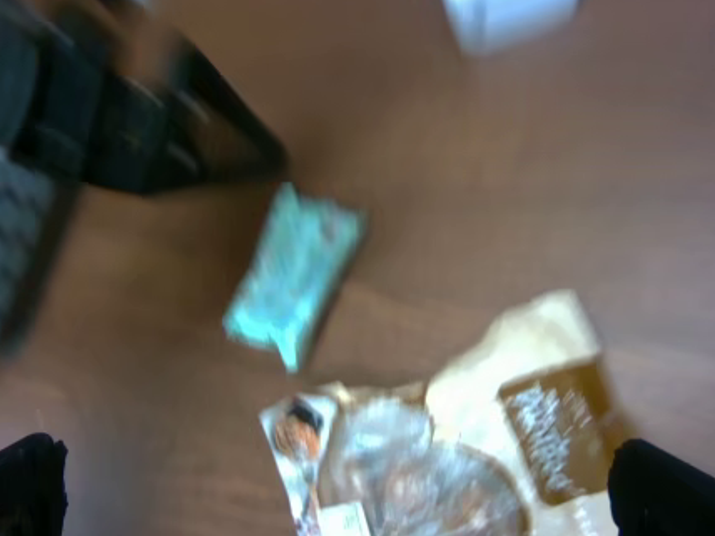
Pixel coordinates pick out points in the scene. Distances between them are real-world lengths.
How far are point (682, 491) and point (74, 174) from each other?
0.245 m

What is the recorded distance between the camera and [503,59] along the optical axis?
418 mm

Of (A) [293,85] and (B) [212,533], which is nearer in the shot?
(B) [212,533]

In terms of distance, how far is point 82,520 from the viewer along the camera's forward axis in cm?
47.7

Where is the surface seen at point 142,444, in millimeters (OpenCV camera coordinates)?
(-188, 155, 470)

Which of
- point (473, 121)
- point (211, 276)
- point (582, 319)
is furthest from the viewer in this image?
point (211, 276)

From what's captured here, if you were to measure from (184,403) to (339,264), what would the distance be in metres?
0.187

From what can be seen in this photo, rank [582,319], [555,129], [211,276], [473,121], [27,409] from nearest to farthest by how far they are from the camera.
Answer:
[582,319] < [555,129] < [473,121] < [211,276] < [27,409]

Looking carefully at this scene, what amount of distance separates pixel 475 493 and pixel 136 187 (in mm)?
247

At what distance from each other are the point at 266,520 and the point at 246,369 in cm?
11.5

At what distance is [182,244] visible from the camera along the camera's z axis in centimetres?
51.4

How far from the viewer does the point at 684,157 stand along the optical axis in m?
0.343

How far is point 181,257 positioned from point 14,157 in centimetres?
27.5

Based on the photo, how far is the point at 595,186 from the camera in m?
0.363

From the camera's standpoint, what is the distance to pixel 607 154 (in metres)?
0.365

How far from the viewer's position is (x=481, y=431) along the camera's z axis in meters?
0.322

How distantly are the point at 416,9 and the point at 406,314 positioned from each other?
268 mm

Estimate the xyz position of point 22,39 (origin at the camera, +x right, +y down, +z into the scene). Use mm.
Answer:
(-140, -95, 222)

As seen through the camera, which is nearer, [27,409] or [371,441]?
[371,441]

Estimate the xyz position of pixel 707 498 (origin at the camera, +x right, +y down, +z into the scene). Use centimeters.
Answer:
(4.6, 3.1, 7.2)

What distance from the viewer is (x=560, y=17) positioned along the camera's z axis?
1.318 feet

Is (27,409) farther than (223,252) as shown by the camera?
Yes

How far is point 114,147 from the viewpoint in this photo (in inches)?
9.06
